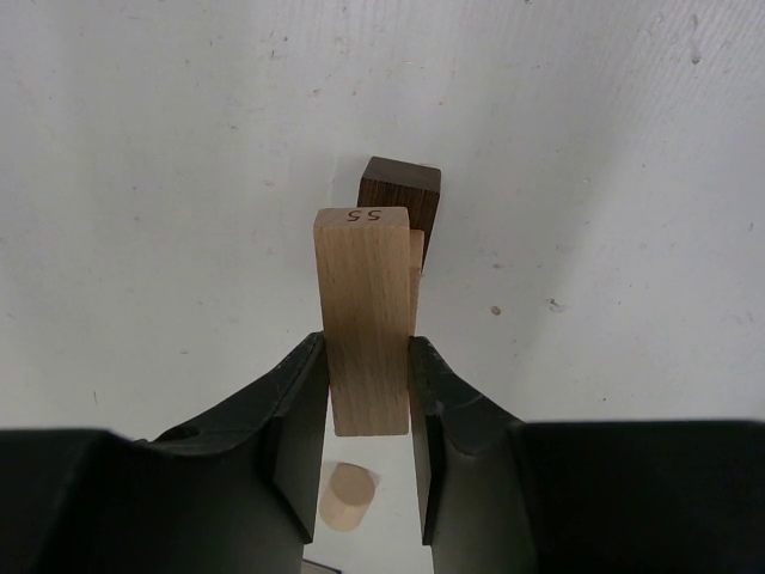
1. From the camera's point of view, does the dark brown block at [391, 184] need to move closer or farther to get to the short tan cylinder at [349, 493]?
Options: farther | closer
farther
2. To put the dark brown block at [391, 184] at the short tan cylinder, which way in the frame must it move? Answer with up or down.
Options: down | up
down
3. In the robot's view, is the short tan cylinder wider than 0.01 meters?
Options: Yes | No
Yes
